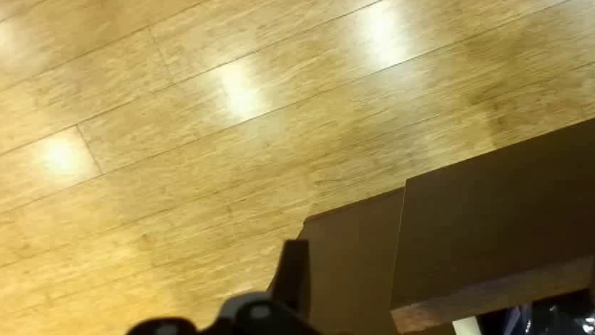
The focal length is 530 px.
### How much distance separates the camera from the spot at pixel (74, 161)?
140.4 centimeters

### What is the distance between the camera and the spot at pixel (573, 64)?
111.4 centimeters

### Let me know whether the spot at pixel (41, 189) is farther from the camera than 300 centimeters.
nope

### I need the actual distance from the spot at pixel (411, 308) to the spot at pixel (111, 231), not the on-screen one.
132.0 centimeters

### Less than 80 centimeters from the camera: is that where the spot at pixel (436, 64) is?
nope

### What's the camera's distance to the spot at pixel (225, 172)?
133.4 centimeters

